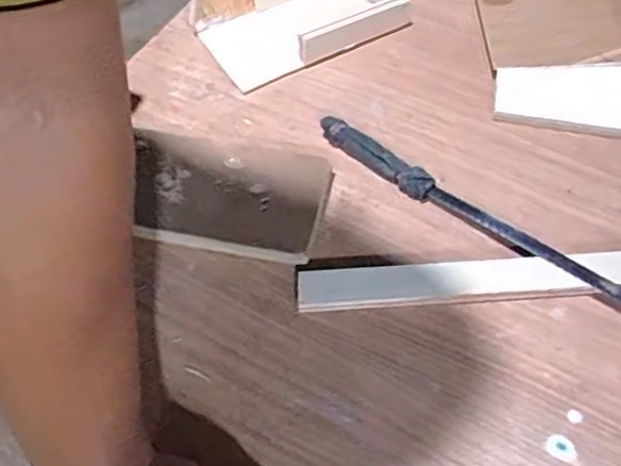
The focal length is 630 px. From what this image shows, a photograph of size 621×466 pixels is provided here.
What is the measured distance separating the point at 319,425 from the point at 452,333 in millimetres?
113

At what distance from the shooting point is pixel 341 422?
41.0cm

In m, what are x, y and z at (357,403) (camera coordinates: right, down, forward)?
(0.032, 0.114, 0.416)

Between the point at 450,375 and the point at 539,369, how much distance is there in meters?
0.062

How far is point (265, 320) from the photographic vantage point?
0.454 meters

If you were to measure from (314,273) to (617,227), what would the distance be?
0.248m

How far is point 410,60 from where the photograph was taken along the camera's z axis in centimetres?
60.9

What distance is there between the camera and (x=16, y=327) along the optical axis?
0.239 metres

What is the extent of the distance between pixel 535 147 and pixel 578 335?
167mm

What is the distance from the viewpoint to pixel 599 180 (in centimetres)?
51.9

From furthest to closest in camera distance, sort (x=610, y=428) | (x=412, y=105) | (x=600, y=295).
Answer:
(x=412, y=105) > (x=600, y=295) > (x=610, y=428)

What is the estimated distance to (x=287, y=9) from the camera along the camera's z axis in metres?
0.613

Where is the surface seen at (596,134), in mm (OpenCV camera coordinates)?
(248, -85, 540)

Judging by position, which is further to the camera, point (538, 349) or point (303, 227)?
point (303, 227)

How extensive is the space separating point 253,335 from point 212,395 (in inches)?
1.99

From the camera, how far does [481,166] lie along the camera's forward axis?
0.520 metres

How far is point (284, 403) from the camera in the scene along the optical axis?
0.420 m

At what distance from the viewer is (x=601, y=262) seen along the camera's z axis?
0.458 m

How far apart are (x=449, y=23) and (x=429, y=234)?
0.251 meters

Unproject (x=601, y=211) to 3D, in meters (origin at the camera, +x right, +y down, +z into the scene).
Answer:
(0.235, -0.017, 0.502)

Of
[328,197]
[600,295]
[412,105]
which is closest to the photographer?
[600,295]

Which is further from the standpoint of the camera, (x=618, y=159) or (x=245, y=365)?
(x=618, y=159)

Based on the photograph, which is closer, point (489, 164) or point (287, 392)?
point (287, 392)
